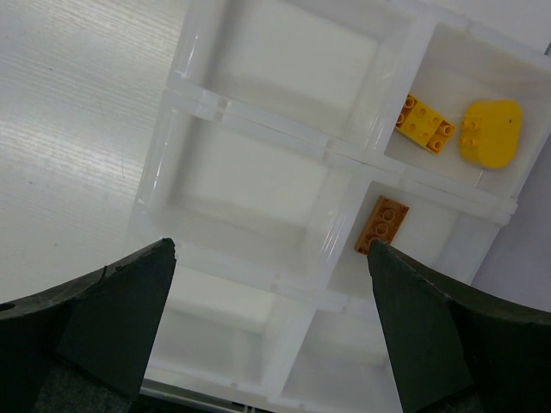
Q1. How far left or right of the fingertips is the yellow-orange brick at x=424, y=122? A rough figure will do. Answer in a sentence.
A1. Taken left-right from the claw, the yellow-orange brick at x=424, y=122 is located 5 inches to the right.

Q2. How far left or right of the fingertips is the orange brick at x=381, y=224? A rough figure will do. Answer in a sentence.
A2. Taken left-right from the claw, the orange brick at x=381, y=224 is located 4 inches to the right.

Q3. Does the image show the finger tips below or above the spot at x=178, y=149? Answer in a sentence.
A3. The finger tips appear below the spot at x=178, y=149 in the image.

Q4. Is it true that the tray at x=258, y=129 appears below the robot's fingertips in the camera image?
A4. No.

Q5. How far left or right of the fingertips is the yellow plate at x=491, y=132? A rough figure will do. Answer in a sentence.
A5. Taken left-right from the claw, the yellow plate is located 8 inches to the right.

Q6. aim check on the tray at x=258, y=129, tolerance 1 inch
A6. No.

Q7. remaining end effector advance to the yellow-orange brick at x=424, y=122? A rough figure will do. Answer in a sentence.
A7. The axial distance from the jaws to the yellow-orange brick at x=424, y=122 is 7 inches.

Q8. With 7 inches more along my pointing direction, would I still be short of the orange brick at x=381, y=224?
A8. No.

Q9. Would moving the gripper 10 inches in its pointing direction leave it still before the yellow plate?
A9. No.

